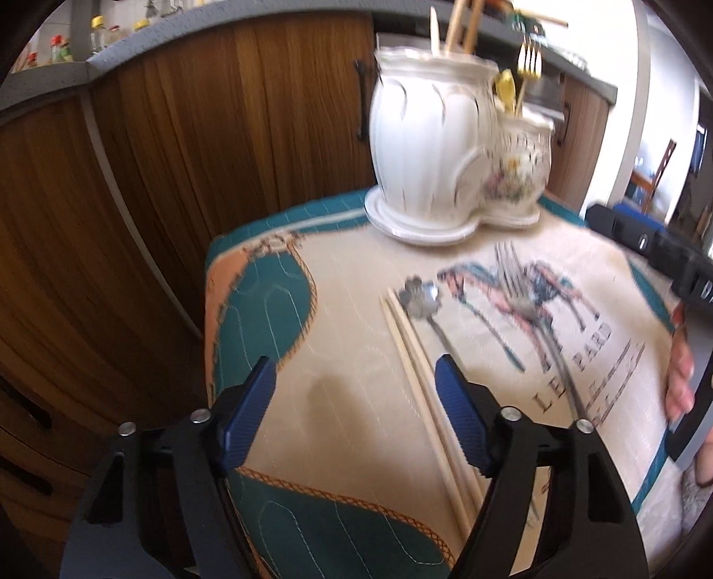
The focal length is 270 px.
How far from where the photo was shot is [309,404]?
0.133 meters

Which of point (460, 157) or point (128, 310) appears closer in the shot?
point (460, 157)

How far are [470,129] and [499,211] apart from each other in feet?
0.331

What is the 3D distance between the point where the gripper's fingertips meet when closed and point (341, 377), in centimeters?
1.9

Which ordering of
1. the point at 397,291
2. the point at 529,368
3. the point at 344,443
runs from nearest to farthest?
1. the point at 344,443
2. the point at 529,368
3. the point at 397,291

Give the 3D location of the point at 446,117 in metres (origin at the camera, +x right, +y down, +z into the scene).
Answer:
(0.054, -0.101, 0.128)

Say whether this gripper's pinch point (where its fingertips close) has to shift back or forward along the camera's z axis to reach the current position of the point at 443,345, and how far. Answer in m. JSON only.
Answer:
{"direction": "forward", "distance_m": 0.026}

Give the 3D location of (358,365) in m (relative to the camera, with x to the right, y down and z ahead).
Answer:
(0.003, 0.041, 0.149)

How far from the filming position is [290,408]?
13.1 cm

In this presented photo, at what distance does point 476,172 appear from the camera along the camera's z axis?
157mm

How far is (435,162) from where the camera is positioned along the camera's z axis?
150 mm

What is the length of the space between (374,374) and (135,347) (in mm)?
369

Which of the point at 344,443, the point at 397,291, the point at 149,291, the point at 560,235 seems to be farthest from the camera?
the point at 149,291

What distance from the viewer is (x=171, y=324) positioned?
1.501 feet

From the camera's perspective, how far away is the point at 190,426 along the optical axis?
0.211 feet

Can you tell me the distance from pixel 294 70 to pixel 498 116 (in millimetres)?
318

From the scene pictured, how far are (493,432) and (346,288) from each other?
13.8cm

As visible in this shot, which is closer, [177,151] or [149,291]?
[177,151]

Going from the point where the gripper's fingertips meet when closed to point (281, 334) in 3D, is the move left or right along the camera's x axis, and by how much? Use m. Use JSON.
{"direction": "left", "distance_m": 0.044}

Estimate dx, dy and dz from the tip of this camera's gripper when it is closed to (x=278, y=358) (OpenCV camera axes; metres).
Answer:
(-0.043, 0.004, 0.021)

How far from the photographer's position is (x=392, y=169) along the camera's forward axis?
171 millimetres

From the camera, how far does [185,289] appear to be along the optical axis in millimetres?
497

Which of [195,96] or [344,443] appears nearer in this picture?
[344,443]

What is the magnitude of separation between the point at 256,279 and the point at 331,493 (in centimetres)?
15.0

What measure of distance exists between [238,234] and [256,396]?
188 mm

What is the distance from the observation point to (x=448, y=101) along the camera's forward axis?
0.123 metres

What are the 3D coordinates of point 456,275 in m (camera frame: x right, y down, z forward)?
(0.078, -0.013, 0.196)
